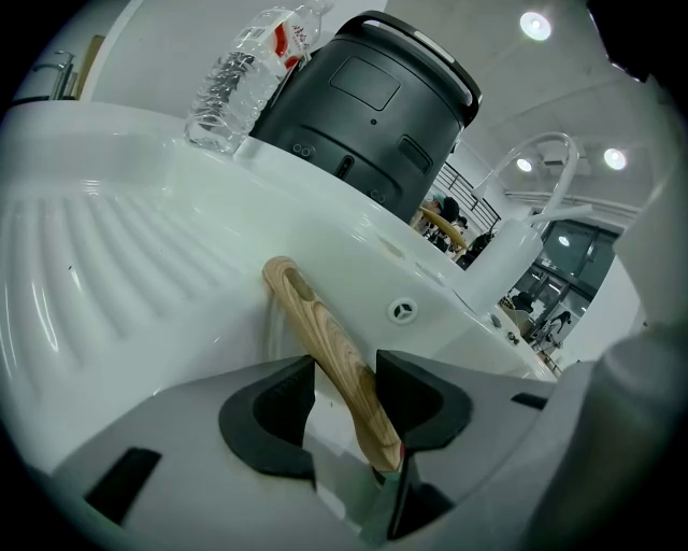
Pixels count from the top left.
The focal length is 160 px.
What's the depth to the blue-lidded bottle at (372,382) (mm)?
There isn't a blue-lidded bottle in this view.

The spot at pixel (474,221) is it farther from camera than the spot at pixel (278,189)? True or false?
True.

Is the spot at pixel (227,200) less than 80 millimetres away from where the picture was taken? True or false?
False.

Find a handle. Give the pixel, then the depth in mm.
(323,344), 91 millimetres

